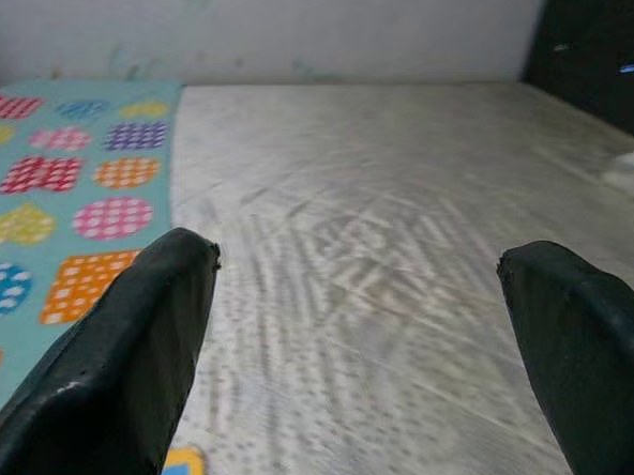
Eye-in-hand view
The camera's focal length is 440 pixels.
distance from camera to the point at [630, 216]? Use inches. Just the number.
33.5
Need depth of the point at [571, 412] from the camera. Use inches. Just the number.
3.0
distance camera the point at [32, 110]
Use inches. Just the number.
40.7
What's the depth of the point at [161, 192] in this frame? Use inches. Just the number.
31.6
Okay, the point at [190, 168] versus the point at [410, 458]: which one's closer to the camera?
point at [410, 458]
